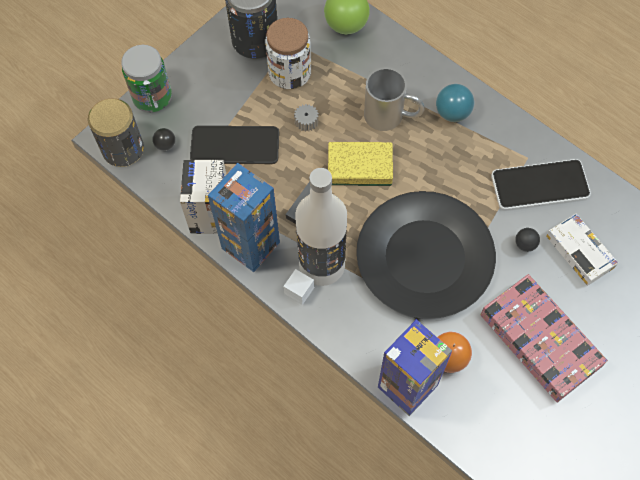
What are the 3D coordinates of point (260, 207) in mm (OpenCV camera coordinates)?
(-88, -48, 1337)

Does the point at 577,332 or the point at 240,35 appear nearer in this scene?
the point at 577,332

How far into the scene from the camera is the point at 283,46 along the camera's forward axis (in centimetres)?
153.7

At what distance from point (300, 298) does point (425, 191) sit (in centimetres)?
28.7

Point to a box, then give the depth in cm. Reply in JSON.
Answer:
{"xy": [245, 216], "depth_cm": 131.4}

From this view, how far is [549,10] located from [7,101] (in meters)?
1.476

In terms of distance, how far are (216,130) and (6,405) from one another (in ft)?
2.911

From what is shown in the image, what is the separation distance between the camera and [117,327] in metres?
2.109

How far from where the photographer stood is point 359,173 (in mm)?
1533

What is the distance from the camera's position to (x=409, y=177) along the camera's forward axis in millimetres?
1561

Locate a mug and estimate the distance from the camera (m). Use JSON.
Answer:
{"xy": [387, 89], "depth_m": 1.598}

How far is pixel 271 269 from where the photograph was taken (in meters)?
1.493

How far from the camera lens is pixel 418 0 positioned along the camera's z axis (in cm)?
249.7

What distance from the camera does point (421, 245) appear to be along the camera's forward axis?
1.504 metres

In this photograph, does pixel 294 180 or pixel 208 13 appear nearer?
pixel 294 180

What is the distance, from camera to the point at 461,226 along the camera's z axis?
1.512 m

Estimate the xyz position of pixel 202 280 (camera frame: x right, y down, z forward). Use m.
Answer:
(-0.280, 0.097, 2.157)

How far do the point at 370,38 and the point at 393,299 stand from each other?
524 mm
